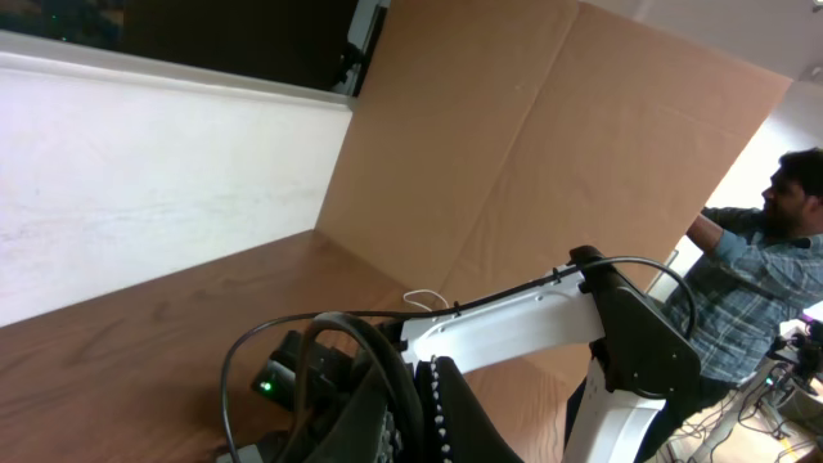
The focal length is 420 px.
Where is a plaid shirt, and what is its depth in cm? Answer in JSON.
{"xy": [755, 282], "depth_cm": 118.4}
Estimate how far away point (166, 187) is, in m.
0.697
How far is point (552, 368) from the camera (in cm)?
105.1
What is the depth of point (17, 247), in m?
0.534
